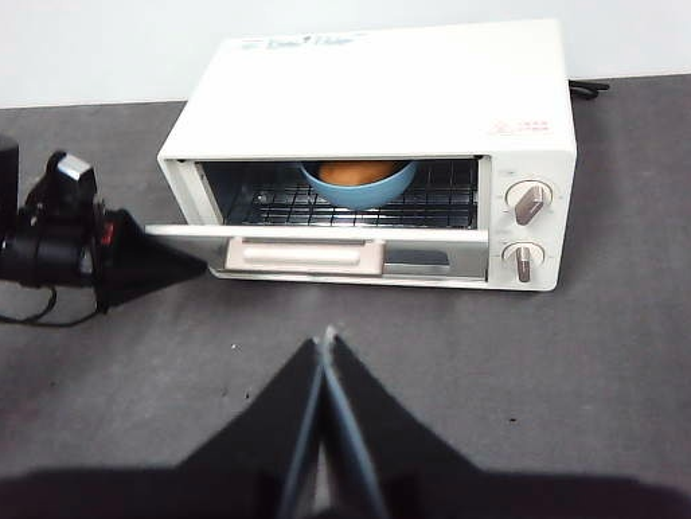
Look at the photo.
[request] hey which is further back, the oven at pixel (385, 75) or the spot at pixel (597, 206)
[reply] The spot at pixel (597, 206)
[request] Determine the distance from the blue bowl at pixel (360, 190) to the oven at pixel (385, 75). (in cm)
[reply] 11.3 centimeters
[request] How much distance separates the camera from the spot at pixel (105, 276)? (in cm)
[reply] 50.0 centimeters
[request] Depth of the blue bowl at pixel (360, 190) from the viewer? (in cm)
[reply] 56.5 centimeters
